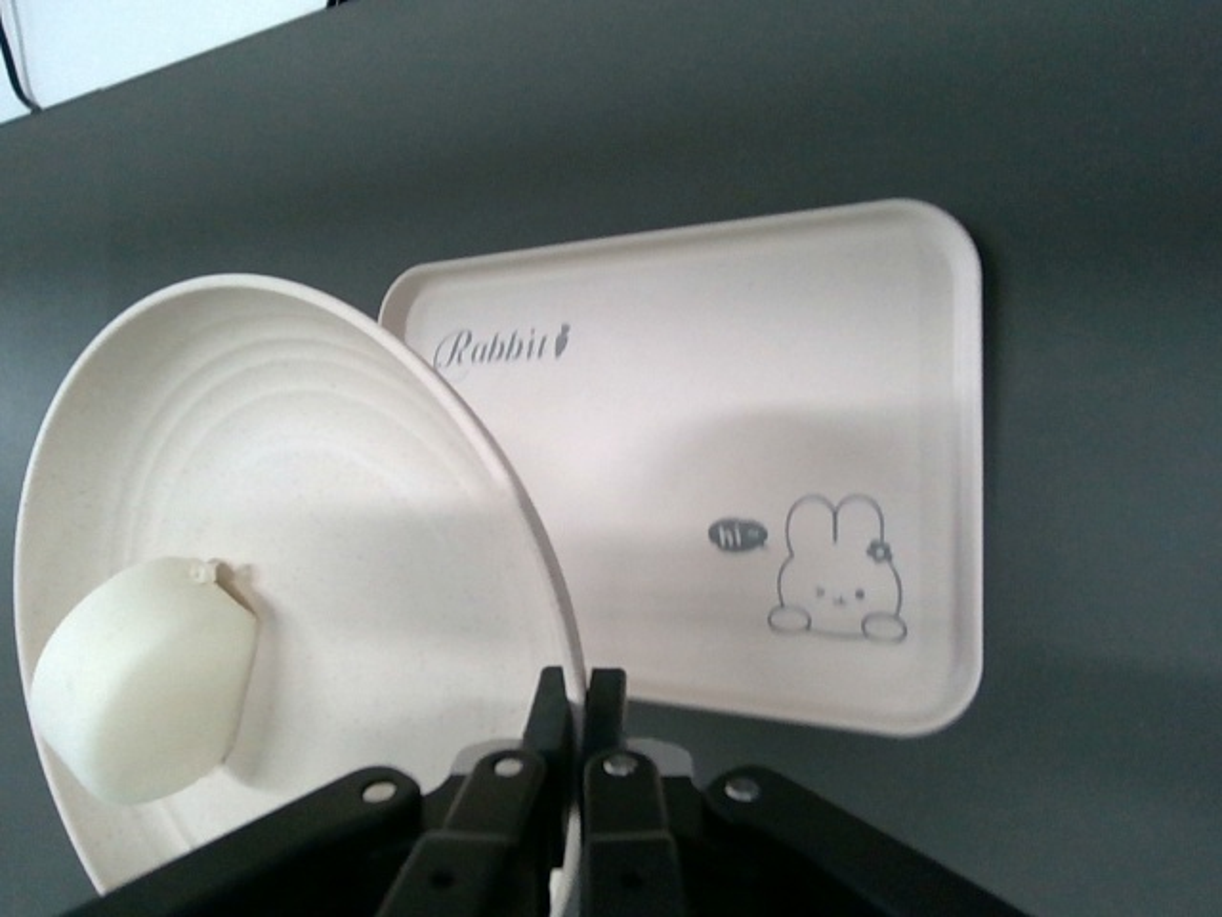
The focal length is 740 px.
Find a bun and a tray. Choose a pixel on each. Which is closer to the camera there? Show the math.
Bun: at (144, 688), depth ≈ 17.9 cm
Tray: at (764, 421), depth ≈ 33.2 cm
Depths: 17.9 < 33.2
Closer: bun
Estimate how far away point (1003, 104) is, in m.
0.289
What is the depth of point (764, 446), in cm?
33.3
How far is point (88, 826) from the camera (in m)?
0.212
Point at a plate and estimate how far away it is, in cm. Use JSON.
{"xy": [327, 516], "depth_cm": 18.9}
